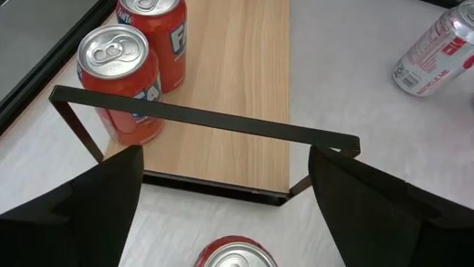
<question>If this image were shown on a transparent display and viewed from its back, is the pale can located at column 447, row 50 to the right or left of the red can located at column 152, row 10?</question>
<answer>left</answer>
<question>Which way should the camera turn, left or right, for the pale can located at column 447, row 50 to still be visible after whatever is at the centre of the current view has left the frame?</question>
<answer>right</answer>
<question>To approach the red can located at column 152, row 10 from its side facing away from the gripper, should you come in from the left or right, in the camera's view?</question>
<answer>left</answer>
